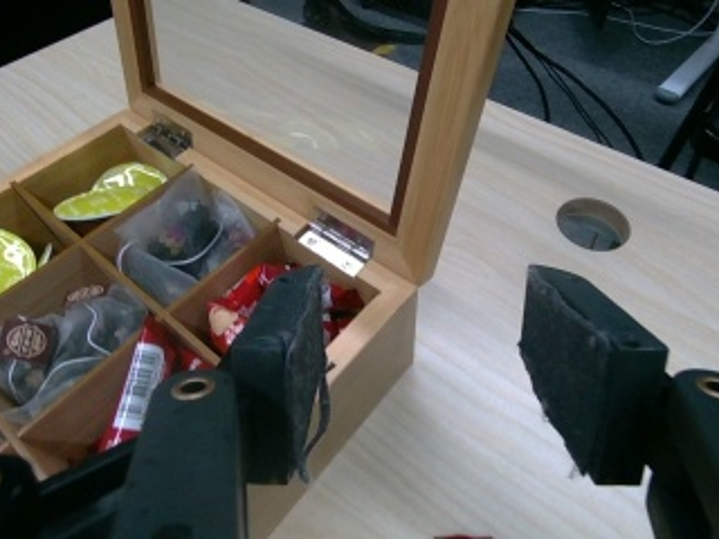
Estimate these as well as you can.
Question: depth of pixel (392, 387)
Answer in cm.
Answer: 27.0 centimeters

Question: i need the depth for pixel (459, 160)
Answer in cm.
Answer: 18.2 centimeters

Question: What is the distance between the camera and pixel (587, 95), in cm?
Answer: 147.1 centimeters

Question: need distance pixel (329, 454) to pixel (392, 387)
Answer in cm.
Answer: 5.1 centimeters

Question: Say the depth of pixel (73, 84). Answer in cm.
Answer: 47.3 centimeters

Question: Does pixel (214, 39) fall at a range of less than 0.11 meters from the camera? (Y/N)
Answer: N

